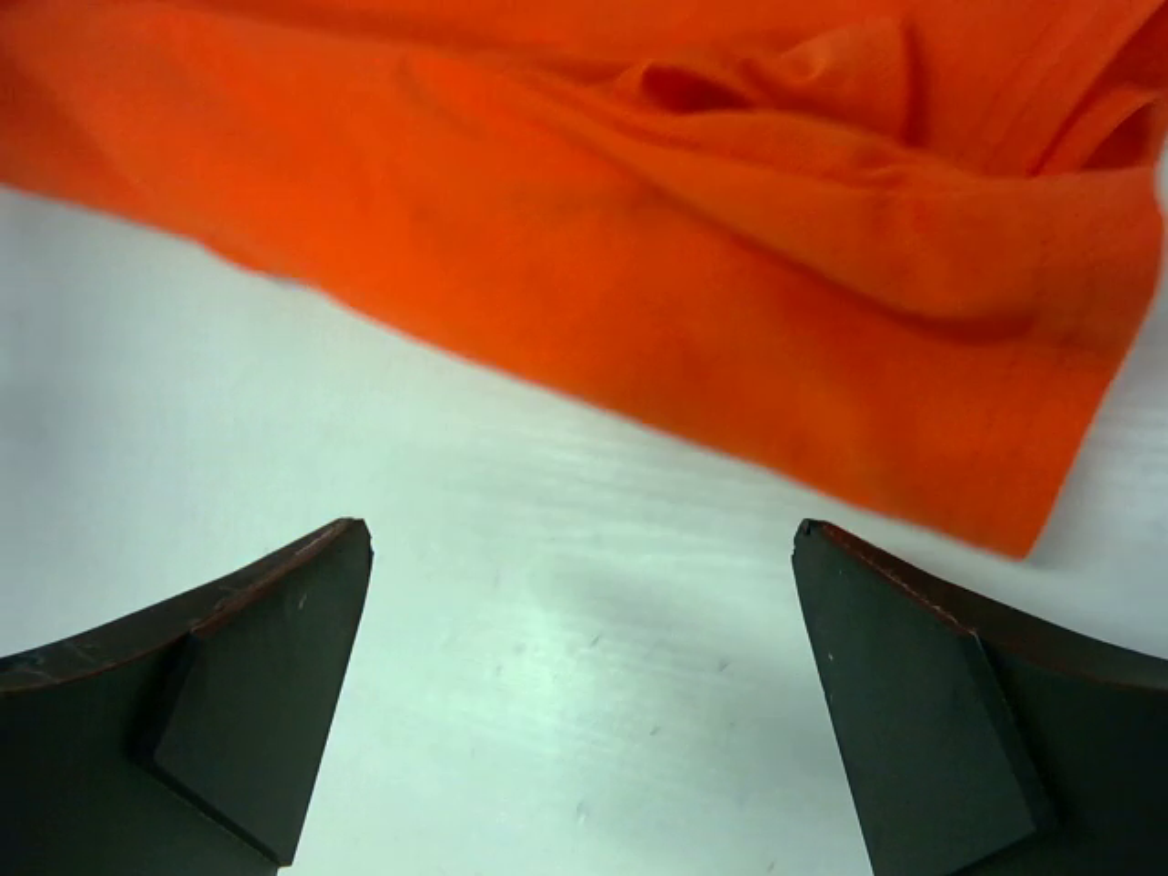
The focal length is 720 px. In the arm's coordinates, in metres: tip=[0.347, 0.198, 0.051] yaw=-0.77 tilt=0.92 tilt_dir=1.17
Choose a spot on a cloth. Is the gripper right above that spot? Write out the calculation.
Cloth: at (836, 241)
Going straight down, the gripper lands at: (658, 509)
Error right in the image ≈ 0.048 m
Error up in the image ≈ 0.063 m
Image right, in the arm's axes = (cos(yaw), sin(yaw)) = (cos(-0.77), sin(-0.77)) = (0.718, -0.696)
Image up, in the arm's axes = (-sin(yaw), cos(yaw)) = (0.696, 0.718)
Move = error right · image right + error up · image up = 0.048 · (0.718, -0.696) + 0.063 · (0.696, 0.718) = (0.078, 0.012) m
Target = tip + move = (0.347, 0.198) + (0.078, 0.012) = (0.425, 0.210) m
Distance to move = √(0.078² + 0.012²) = 0.079 m
Lined up (within 0.02 m)? 0.079 ≥ 0.02, so no
